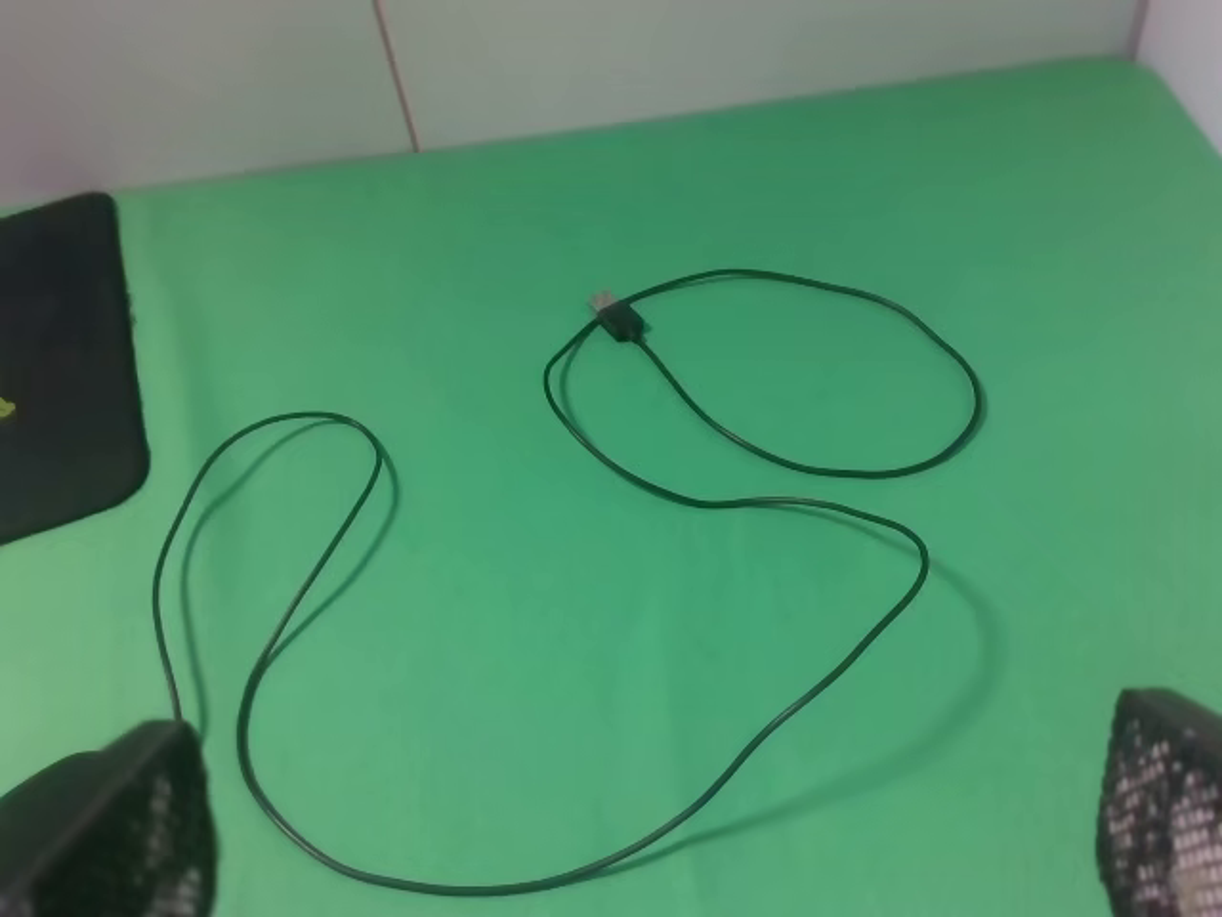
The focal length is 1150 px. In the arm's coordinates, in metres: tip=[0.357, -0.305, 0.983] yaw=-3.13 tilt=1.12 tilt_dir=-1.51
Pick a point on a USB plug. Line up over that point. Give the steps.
USB plug: pixel (611, 312)
Spot straight below the gripper: below the picture
Error right in the picture: about -0.025 m
Error up in the picture: about 0.340 m
Picture right, in the arm's axes = (cos(yaw), sin(yaw)) = (cos(-3.13), sin(-3.13)) = (-1.000, -0.012)
Picture up, in the arm's axes = (-sin(yaw), cos(yaw)) = (0.012, -1.000)
Move = error right * picture right + error up * picture up = -0.025 * (-1.000, -0.012) + 0.340 * (0.012, -1.000) = (0.029, -0.340) m
New position = tip + move = (0.357, -0.305) + (0.029, -0.340) = (0.386, -0.645) m
Length of the move = sqrt(0.029^2 + (-0.340)^2) = 0.341 m
Lined up before the move (within 0.02 m)? 0.341 >= 0.02, so no
